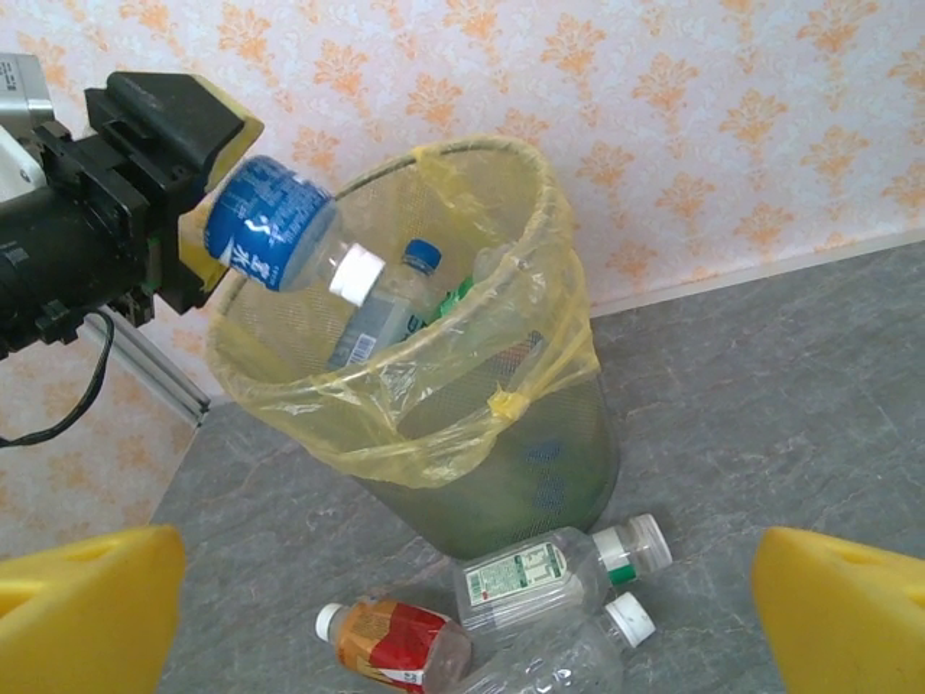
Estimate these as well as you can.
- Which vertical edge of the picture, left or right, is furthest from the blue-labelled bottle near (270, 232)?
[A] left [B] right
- B
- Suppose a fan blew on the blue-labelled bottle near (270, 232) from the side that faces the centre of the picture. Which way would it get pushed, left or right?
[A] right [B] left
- B
